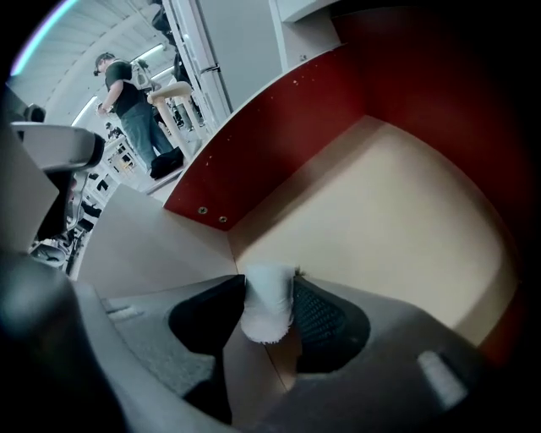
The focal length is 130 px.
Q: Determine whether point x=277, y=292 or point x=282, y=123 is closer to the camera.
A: Point x=277, y=292.
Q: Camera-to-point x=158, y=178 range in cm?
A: ~44.4 cm.
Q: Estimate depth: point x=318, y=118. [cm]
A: ~12.5 cm.
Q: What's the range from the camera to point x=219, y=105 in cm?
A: ~35.3 cm.
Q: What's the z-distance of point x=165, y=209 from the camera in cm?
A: ~12.6 cm.
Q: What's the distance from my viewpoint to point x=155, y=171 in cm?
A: ~42.7 cm.
